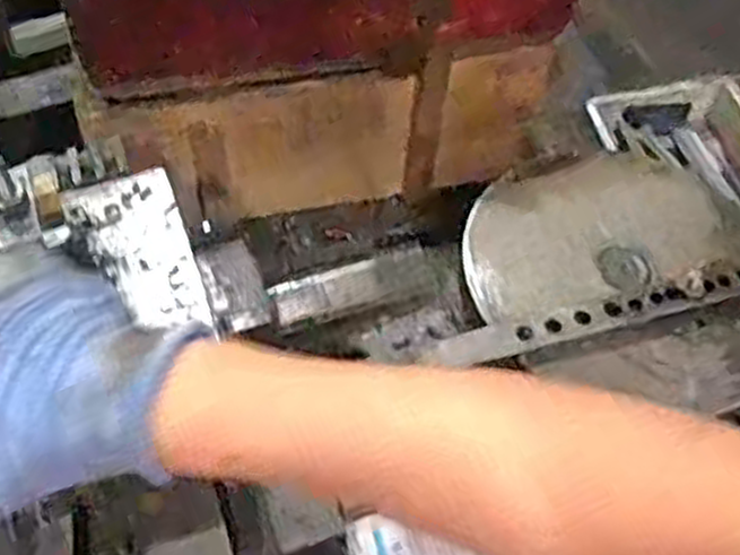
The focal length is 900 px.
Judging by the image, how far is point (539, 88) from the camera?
0.707m

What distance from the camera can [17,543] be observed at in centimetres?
45.9

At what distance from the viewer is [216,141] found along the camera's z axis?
0.669m

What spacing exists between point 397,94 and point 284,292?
0.625ft

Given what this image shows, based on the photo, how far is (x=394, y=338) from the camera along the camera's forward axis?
1.983 ft

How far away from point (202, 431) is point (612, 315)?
299mm

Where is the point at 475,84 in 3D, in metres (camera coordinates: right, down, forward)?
(0.078, -0.144, 0.680)

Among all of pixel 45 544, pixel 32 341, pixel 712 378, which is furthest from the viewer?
pixel 712 378

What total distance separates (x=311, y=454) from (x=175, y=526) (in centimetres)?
16.1

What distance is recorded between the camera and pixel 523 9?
63.1 centimetres

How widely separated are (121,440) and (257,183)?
40.5 cm

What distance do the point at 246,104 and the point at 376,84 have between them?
0.318ft

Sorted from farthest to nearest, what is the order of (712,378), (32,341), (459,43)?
(459,43) > (712,378) > (32,341)

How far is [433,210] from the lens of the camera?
2.539 ft

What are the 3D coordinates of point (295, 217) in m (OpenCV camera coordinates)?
(-0.062, -0.050, 0.759)

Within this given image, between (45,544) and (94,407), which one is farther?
(45,544)

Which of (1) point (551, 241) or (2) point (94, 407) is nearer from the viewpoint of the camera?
(2) point (94, 407)

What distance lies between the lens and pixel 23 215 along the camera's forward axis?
1.558ft

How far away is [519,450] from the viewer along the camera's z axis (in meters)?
0.328

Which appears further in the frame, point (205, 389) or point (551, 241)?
point (551, 241)

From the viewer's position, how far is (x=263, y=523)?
48.7cm

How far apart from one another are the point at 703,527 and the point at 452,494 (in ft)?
0.250

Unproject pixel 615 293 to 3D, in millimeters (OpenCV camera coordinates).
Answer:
(143, 7, 574)
